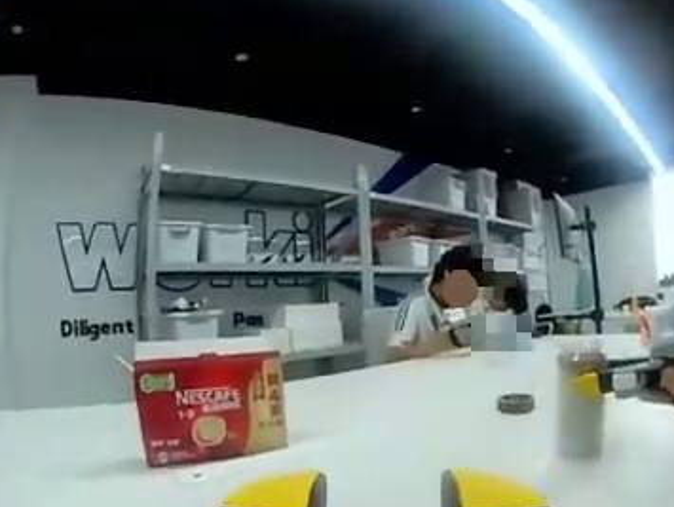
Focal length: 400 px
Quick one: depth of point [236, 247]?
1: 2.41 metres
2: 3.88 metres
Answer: 1
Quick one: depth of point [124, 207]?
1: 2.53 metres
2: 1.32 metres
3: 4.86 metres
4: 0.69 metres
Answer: 1
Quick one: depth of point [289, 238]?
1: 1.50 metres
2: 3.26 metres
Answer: 2
